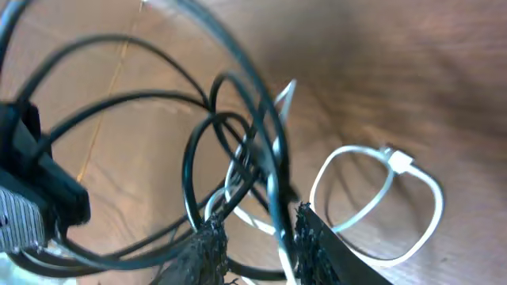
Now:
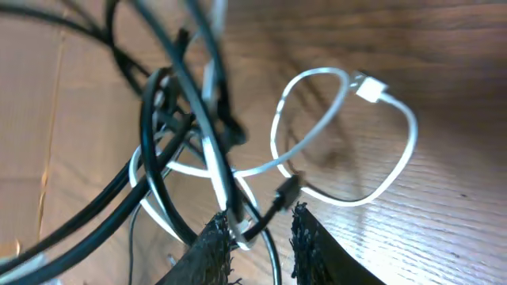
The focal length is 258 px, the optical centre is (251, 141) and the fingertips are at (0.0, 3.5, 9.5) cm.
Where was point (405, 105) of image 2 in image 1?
[431, 179]
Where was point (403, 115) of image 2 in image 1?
[429, 189]
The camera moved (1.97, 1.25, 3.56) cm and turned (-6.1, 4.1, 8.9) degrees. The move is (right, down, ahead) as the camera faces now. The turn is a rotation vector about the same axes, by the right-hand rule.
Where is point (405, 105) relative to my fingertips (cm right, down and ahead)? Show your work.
In image 1: (431, 179)
Lens distortion: small, but the shift is too small to rely on once the turn is undone
Depth by eye ~ 16.5 cm
Right of the camera ~ 10.0 cm
Down from the camera ~ -2.3 cm
Offset = (right, down, depth) - fingertips = (10.0, -2.3, 16.5) - (0.0, 3.5, 9.5) = (10.0, -5.8, 7.0) cm
Would closing now pinch that exact spot? no
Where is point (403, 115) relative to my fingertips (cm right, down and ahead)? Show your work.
In image 1: (429, 189)
Lens distortion: small
Without the rotation = (429, 189) rotated by (6.1, -4.1, -8.9) degrees = (405, 135)
Parallax in y = 135 - 115 = 20 px
Pixels from centre = 135 - 141 = -6 px
Depth = (focal length * move down - pixels from centre * move ahead) / parallax = (258 * 1.25 - (-6) * 3.56) / 20 = (322.5 - (-21.36)) / 20 = 343.86 / 20 = 17.2 cm
Right of the camera = (x - centre x) * depth / focal length = (403 - 251) * 17.2 / 258 = 10.1 cm
Down from the camera = (y - centre y) * depth / focal length = (115 - 141) * 17.2 / 258 = -1.7 cm
Offset = (right, down, depth) - fingertips = (10.1, -1.7, 17.2) - (0.0, 3.5, 9.5) = (10.1, -5.2, 7.7) cm
Would closing now pinch that exact spot? no
